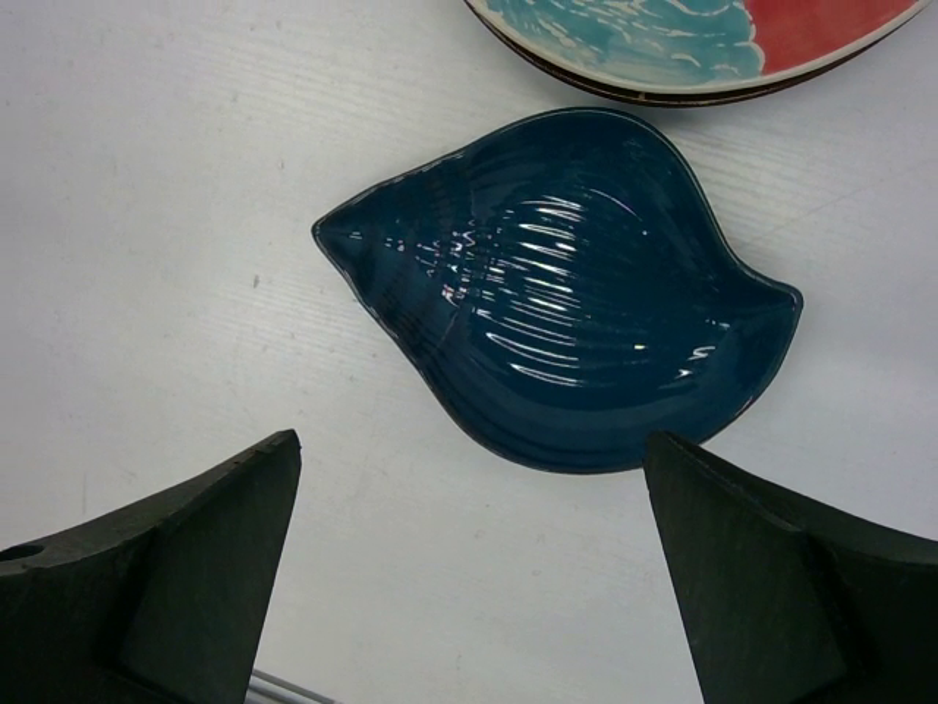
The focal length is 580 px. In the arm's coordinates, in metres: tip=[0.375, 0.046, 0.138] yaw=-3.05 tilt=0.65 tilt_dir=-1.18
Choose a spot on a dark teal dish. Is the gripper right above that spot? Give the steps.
Dark teal dish: at (551, 272)
Spot straight below the gripper: (529, 349)
Offset right in the image ≈ 0.009 m
Offset up in the image ≈ 0.035 m
Image right, in the arm's axes = (cos(yaw), sin(yaw)) = (cos(-3.05), sin(-3.05)) = (-0.996, -0.091)
Image up, in the arm's axes = (-sin(yaw), cos(yaw)) = (0.091, -0.996)
Move = offset right × image right + offset up × image up = 0.009 × (-0.996, -0.091) + 0.035 × (0.091, -0.996) = (-0.006, -0.036) m
New position = tip + move = (0.375, 0.046) + (-0.006, -0.036) = (0.369, 0.010) m
Distance to move = √((-0.006)² + (-0.036)²) = 0.036 m
Lined up (within 0.02 m)? 0.036 ≥ 0.02, so no
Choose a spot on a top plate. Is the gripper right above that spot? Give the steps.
Top plate: at (666, 47)
Spot straight below the gripper: (529, 349)
Offset right in the image ≈ 0.051 m
Offset up in the image ≈ 0.117 m
Image right, in the arm's axes = (cos(yaw), sin(yaw)) = (cos(-3.05), sin(-3.05)) = (-0.996, -0.091)
Image up, in the arm's axes = (-sin(yaw), cos(yaw)) = (0.091, -0.996)
Move = offset right × image right + offset up × image up = 0.051 × (-0.996, -0.091) + 0.117 × (0.091, -0.996) = (-0.040, -0.121) m
New position = tip + move = (0.375, 0.046) + (-0.040, -0.121) = (0.335, -0.075) m
Distance to move = √((-0.040)² + (-0.121)²) = 0.127 m
Lined up (within 0.02 m)? 0.127 ≥ 0.02, so no
